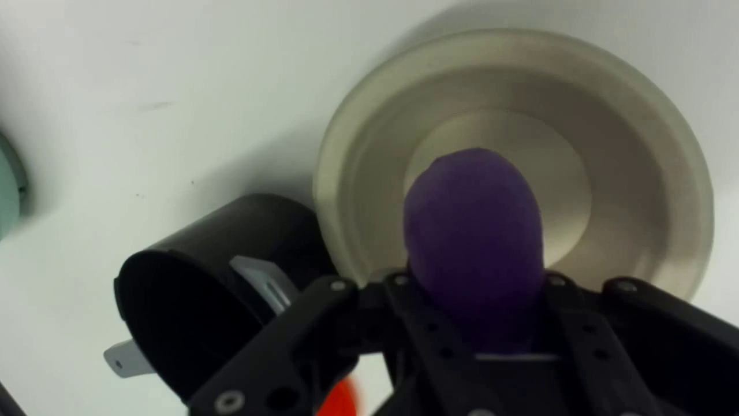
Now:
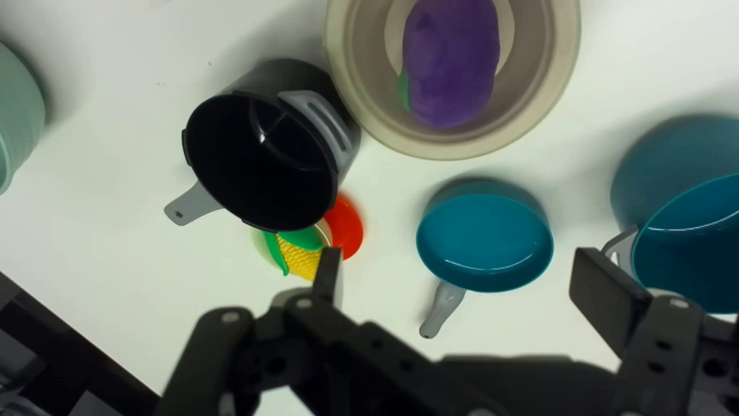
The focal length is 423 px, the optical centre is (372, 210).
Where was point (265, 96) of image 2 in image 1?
[206, 264]
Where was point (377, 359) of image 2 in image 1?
on the gripper
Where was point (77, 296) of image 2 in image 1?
[40, 392]
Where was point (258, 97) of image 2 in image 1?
[197, 263]
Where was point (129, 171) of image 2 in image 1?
[100, 279]
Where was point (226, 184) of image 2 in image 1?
[172, 343]
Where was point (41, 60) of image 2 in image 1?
[26, 150]
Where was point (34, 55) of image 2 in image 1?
[20, 144]
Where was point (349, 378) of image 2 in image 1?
on the gripper
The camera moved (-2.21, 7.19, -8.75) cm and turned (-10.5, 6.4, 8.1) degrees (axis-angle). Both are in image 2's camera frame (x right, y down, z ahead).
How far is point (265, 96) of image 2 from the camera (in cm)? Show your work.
In image 1: (206, 264)
Lens distortion: small
Without the rotation = (206, 264) rotated by (10.5, -6.4, -8.1) degrees = (155, 214)
Parallax in y = 214 - 96 = 118 px
Pixels from centre = 214 - 210 = 4 px
Depth = (focal length * move down - pixels from centre * move ahead) / parallax = (423 * 7.19 - 4 * (-8.75)) / 118 = (3041.37 - (-35)) / 118 = 3076.37 / 118 = 26.1 cm
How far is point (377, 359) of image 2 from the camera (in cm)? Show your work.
In image 1: it moves with the camera, so can't triangulate
Estimated depth ≈ 8.7 cm
